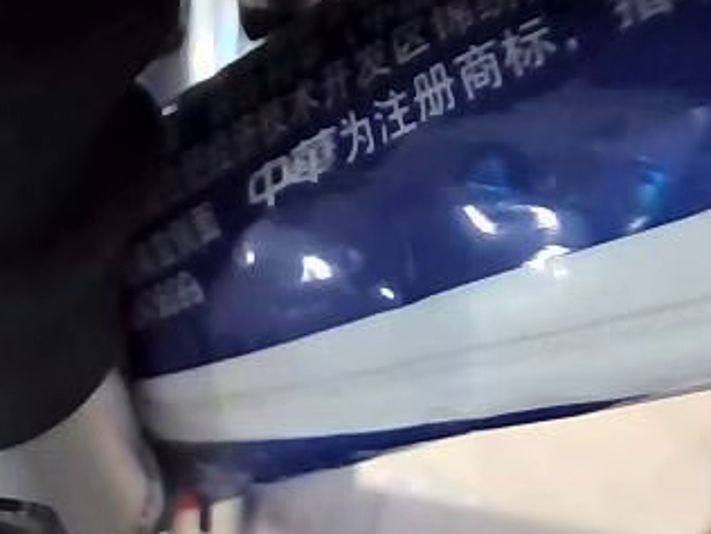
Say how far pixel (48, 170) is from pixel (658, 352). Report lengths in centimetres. It's about 6.5 centimetres.
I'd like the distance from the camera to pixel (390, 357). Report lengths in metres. Roughly 0.079 metres from the viewpoint.
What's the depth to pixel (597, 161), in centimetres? 7.7 centimetres or so.
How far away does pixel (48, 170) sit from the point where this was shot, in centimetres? The camera is 5.7 centimetres from pixel (48, 170).
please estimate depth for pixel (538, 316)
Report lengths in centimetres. 7.8 centimetres, roughly.
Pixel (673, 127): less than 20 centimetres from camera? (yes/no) Yes
